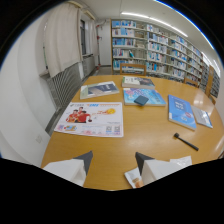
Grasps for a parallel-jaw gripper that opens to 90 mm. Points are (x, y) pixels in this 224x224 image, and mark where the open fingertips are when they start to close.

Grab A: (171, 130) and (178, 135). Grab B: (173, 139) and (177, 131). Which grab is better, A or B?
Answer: B

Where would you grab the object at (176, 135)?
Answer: [[174, 140], [177, 131]]

